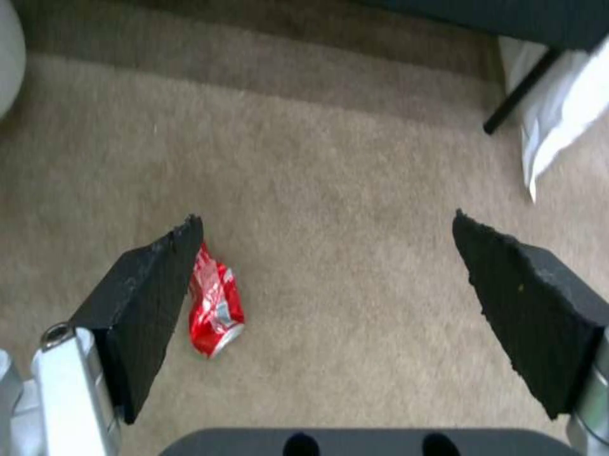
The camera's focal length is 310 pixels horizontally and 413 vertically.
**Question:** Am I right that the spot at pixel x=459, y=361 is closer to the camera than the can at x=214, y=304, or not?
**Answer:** no

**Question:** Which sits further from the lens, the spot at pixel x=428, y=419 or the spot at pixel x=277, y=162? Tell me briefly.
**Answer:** My answer is the spot at pixel x=277, y=162.

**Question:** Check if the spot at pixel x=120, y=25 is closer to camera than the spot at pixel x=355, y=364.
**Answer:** no

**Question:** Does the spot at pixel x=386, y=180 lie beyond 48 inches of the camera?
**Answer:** no

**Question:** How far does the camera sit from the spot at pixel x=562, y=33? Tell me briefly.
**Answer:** The depth is 18.5 inches.

